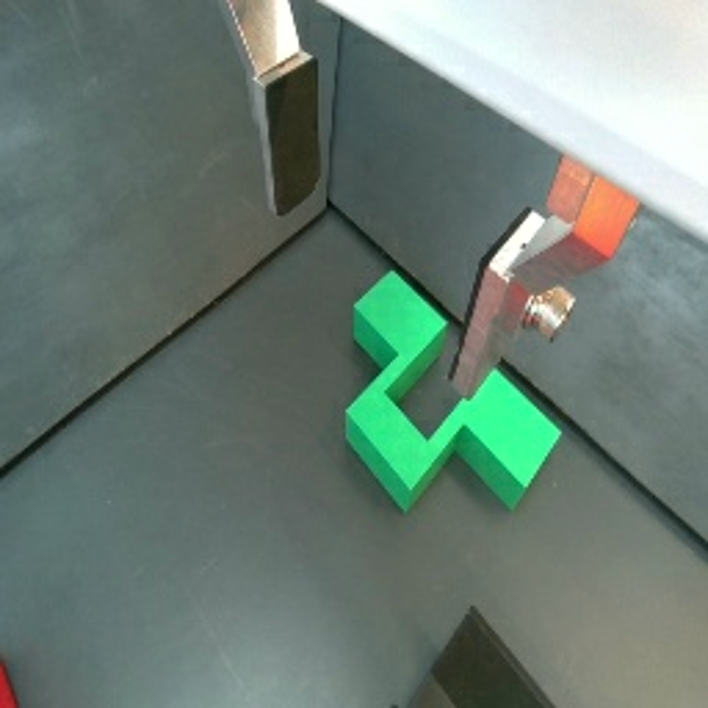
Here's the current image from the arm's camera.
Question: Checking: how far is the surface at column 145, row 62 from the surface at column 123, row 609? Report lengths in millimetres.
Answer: I get 303 mm.

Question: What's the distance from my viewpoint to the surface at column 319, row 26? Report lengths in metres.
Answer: Roughly 0.420 m from the viewpoint.

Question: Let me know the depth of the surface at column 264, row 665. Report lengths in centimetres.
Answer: The camera is 25.5 cm from the surface at column 264, row 665.

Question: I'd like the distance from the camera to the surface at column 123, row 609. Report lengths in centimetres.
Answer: Somewhere near 26.8 cm.

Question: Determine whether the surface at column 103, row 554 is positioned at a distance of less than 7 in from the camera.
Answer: No

